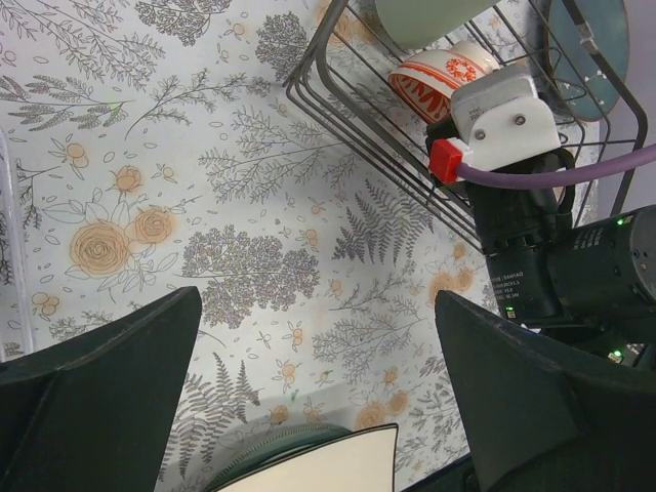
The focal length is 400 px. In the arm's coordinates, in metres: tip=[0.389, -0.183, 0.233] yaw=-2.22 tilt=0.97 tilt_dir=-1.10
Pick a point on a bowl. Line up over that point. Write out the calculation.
Bowl: pixel (426, 79)
Where the gripper would land: (179, 262)
Gap right in the picture ~ 0.168 m
Gap up in the picture ~ 0.148 m
Picture right, in the arm's axes = (cos(yaw), sin(yaw)) = (cos(-2.22), sin(-2.22)) = (-0.605, -0.797)
Picture up, in the arm's axes = (-sin(yaw), cos(yaw)) = (0.797, -0.605)
Move = gap right * picture right + gap up * picture up = 0.168 * (-0.605, -0.797) + 0.148 * (0.797, -0.605) = (0.016, -0.223) m
Goal = tip + move = (0.389, -0.183) + (0.016, -0.223) = (0.405, -0.406) m
Length of the move = sqrt(0.016**2 + (-0.223)**2) = 0.224 m
Already lined up (within 0.02 m)? 0.224 >= 0.02, so no
